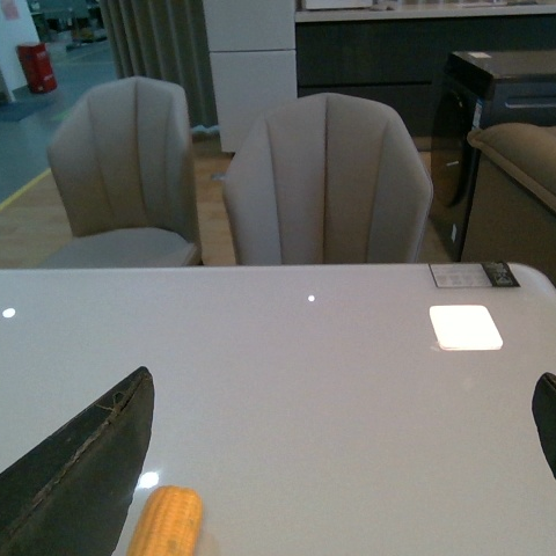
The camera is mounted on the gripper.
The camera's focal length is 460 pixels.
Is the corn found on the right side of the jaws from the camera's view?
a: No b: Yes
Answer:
a
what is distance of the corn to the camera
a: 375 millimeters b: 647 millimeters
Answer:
a
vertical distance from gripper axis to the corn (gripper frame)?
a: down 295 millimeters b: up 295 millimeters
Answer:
a
